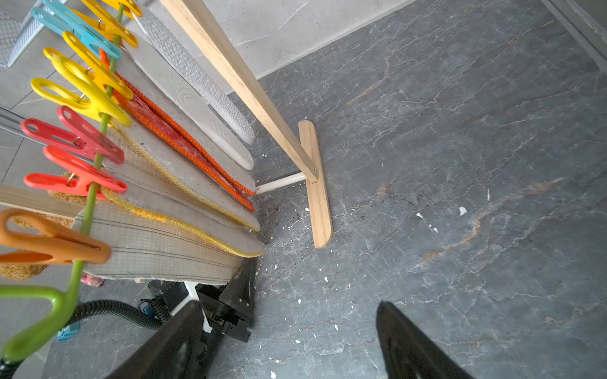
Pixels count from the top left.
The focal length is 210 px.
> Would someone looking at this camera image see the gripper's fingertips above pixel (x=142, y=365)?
Yes
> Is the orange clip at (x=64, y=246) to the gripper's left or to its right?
Left
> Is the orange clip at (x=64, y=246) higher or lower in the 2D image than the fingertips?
Higher
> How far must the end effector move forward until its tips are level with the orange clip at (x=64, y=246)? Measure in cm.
3.1 centimeters
